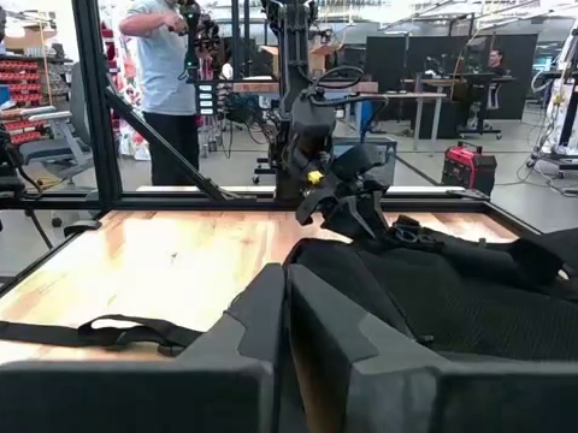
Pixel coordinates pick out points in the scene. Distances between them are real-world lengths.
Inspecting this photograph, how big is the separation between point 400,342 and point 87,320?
0.434 m

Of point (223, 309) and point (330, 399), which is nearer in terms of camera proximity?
point (330, 399)

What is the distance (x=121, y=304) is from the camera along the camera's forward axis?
17.44 inches

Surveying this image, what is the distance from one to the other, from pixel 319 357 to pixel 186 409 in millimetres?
44

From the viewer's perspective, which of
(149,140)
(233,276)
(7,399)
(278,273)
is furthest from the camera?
(149,140)

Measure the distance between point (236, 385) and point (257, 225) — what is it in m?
0.664

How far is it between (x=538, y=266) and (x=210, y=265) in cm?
37.9

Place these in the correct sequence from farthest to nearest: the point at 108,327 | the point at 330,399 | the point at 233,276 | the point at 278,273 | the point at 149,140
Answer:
the point at 149,140 → the point at 233,276 → the point at 108,327 → the point at 278,273 → the point at 330,399

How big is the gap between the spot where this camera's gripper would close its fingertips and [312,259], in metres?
0.284

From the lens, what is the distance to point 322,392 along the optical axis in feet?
0.240

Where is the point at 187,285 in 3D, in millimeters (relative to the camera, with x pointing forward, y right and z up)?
(490, -131, -89)

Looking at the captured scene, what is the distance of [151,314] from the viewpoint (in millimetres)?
426

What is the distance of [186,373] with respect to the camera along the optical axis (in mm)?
33

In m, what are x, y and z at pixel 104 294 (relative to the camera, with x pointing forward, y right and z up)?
(0.465, -0.231, -0.097)

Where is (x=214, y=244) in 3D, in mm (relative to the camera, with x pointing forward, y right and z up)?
(613, -119, -45)

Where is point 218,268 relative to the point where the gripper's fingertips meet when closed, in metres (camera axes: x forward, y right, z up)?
(0.428, -0.100, -0.054)

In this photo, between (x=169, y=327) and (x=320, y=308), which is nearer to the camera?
(x=320, y=308)

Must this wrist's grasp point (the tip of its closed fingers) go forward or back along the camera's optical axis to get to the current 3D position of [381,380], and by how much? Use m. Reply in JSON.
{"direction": "back", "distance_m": 0.058}

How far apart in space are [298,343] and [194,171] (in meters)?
0.699

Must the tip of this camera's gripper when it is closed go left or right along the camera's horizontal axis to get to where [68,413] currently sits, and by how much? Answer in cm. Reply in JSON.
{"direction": "left", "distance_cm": 2.0}

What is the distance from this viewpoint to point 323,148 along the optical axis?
0.594m

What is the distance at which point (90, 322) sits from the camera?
1.264 ft

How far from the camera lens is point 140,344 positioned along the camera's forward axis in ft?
1.228

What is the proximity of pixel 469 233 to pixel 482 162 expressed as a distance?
10.352 ft

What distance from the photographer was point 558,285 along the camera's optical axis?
0.342m

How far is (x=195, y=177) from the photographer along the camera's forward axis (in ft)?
2.475

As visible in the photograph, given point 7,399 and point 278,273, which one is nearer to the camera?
point 7,399
